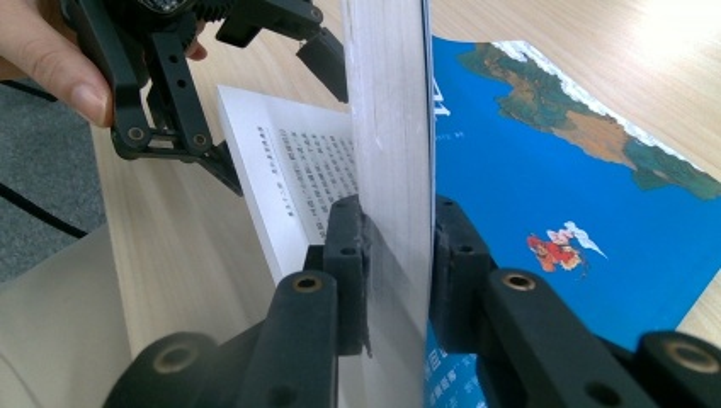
Camera distance of the point at (298, 70)?
~312 millimetres

Between the point at (250, 84) and the point at (711, 242), which is further from where the shot was taken?
the point at (250, 84)

Say the depth of the point at (635, 152).
~262 millimetres

I want to know how far the point at (250, 84) is from the point at (315, 130).
~140 millimetres

From where this photo was taken, how far away is the point at (315, 130)?
~194 millimetres

Of the point at (371, 306) and the point at (495, 232), is the latter farther from the camera?
yes

